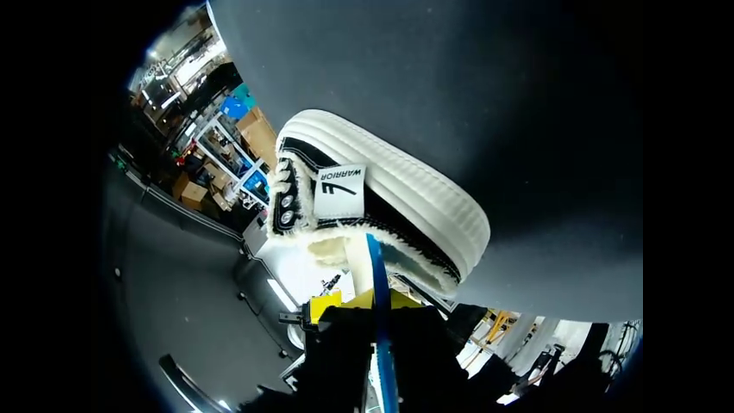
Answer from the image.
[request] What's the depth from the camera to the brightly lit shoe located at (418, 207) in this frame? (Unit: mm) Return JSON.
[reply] {"result_mm": 100}
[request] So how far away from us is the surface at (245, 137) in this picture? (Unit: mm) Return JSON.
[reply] {"result_mm": 599}
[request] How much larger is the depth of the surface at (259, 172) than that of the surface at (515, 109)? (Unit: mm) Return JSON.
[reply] {"result_mm": 2334}
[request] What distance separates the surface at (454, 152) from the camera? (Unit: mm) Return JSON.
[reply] {"result_mm": 83}
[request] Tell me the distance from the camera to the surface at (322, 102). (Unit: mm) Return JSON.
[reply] {"result_mm": 133}
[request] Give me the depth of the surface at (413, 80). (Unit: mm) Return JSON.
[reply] {"result_mm": 63}
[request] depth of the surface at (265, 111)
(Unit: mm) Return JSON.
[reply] {"result_mm": 331}
